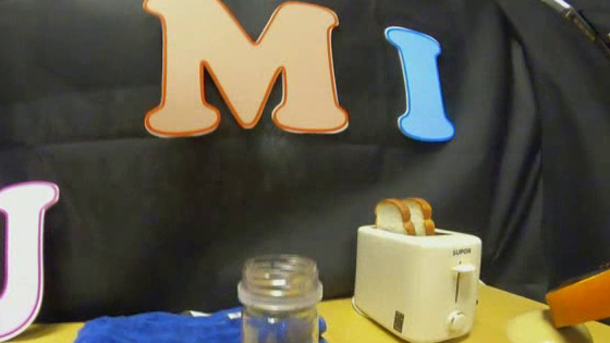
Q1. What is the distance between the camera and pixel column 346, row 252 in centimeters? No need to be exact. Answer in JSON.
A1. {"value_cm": 63}

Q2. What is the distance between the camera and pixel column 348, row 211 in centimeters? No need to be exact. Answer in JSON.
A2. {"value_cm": 64}

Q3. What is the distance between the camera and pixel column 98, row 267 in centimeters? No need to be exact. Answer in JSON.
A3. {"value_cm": 45}

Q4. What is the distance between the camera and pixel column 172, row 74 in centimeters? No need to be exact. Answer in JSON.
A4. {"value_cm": 50}

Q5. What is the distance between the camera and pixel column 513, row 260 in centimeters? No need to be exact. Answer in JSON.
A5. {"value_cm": 75}

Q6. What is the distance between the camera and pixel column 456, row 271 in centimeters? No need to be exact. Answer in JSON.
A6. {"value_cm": 40}

